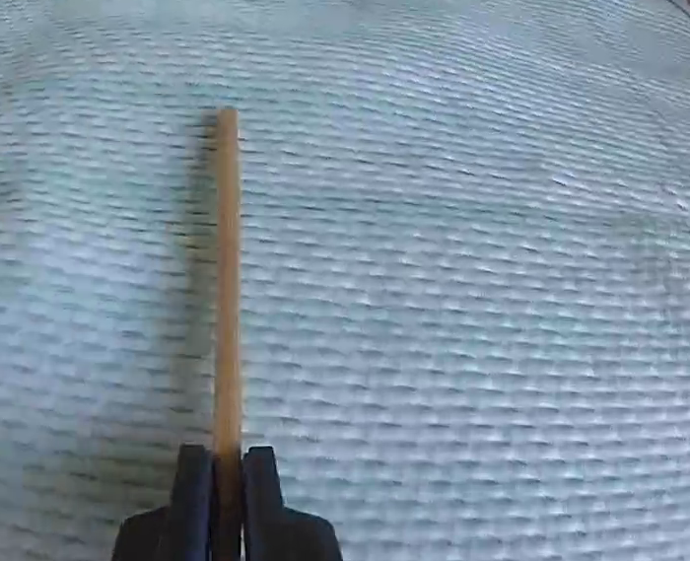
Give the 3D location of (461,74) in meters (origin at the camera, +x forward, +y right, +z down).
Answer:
(0.232, 0.049, -0.082)

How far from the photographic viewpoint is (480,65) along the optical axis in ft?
0.786

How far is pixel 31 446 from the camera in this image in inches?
4.62

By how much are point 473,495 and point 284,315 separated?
0.208ft

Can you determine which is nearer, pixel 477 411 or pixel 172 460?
pixel 172 460

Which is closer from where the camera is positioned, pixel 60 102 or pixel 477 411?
pixel 477 411

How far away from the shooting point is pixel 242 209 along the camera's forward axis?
0.557ft

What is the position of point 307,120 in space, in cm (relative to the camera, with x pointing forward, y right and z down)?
(19.9, -1.2, -5.4)

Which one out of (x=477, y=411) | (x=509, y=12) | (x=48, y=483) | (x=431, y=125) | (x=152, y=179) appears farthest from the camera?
(x=509, y=12)

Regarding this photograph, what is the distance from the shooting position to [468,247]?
0.175 metres

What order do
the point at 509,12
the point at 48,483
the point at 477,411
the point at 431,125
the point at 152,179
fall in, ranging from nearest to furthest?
the point at 48,483, the point at 477,411, the point at 152,179, the point at 431,125, the point at 509,12

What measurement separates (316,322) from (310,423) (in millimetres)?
27

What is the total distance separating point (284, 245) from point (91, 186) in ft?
0.199

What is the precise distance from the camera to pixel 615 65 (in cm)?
27.0

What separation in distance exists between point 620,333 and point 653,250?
0.042 meters

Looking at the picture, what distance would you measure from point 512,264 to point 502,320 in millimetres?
21

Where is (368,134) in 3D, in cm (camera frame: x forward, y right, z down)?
(19.9, 0.9, -4.9)

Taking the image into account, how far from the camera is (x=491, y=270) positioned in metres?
0.172

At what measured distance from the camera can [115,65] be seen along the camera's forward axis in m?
0.204

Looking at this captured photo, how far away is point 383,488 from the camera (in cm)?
12.8

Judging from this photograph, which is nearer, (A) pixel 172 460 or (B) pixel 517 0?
(A) pixel 172 460

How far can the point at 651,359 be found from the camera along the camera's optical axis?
16.3cm

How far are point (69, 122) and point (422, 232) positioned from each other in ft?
0.392
